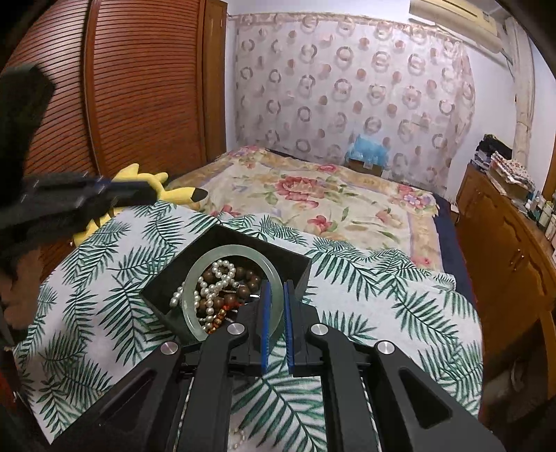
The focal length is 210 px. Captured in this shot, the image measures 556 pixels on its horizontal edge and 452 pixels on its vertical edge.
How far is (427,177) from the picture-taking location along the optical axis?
1539 mm

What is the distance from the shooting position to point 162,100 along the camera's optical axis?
2.707 feet

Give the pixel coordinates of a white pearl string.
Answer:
[215, 289]

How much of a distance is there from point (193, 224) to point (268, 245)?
0.592ft

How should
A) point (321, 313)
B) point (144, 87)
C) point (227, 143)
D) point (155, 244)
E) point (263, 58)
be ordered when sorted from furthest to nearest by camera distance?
point (227, 143) > point (263, 58) > point (144, 87) > point (155, 244) > point (321, 313)

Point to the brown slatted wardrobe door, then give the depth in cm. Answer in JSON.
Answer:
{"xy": [139, 87], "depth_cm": 66.2}

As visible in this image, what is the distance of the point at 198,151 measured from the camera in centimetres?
122.8

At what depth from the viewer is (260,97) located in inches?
71.01

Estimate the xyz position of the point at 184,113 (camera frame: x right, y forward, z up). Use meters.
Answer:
(-0.527, 0.998, 0.694)

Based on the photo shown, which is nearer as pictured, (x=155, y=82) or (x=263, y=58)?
(x=155, y=82)

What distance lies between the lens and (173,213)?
1.218 feet

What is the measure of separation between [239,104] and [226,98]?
0.612 ft

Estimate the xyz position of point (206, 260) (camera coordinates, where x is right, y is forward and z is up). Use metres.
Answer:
(-0.049, 0.144, -0.018)

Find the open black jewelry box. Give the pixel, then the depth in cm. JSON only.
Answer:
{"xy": [295, 264], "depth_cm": 22.1}

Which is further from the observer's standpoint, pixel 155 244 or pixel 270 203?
pixel 270 203

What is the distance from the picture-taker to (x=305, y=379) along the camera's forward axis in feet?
0.550

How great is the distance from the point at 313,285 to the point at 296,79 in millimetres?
1985

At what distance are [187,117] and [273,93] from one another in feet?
3.580

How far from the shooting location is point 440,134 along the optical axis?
4.194 ft

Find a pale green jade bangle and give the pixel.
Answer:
(195,275)

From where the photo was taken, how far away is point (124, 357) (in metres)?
0.163
